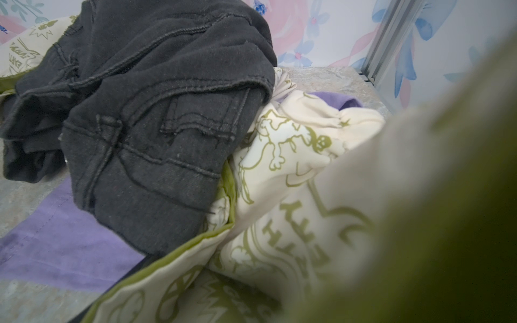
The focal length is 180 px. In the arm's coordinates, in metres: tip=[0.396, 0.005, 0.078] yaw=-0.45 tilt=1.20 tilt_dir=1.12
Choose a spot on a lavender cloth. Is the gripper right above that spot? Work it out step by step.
Lavender cloth: at (56, 246)
Going straight down, the gripper lands at: (243, 289)
Error right in the picture ≈ -0.168 m
Error up in the picture ≈ 0.032 m
Picture right, in the arm's axes = (cos(yaw), sin(yaw)) = (cos(-0.45), sin(-0.45)) = (0.900, -0.435)
Picture up, in the arm's axes = (-sin(yaw), cos(yaw)) = (0.435, 0.900)
Move = error right × picture right + error up × picture up = -0.168 × (0.900, -0.435) + 0.032 × (0.435, 0.900) = (-0.137, 0.102) m
Target = tip + move = (0.396, 0.005) + (-0.137, 0.102) = (0.259, 0.107) m
Length of the move = √((-0.137)² + 0.102²) = 0.171 m
Lined up (within 0.02 m)? 0.171 ≥ 0.02, so no
